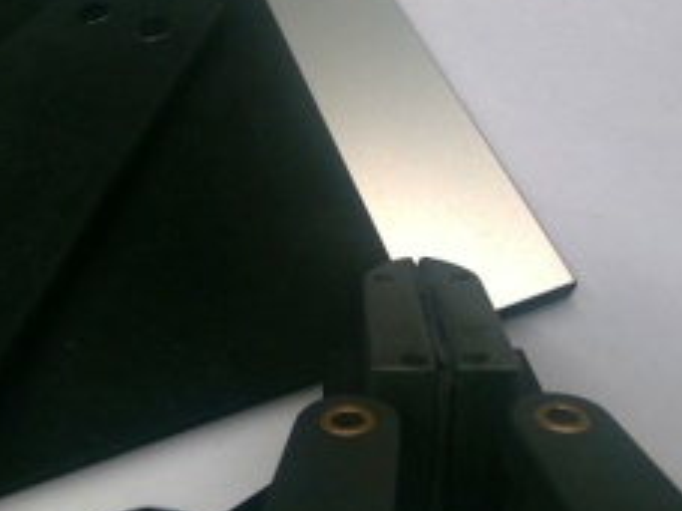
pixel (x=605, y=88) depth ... 0.145 m
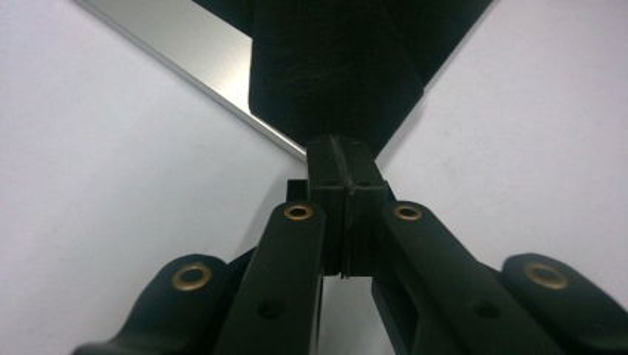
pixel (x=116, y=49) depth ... 0.130 m
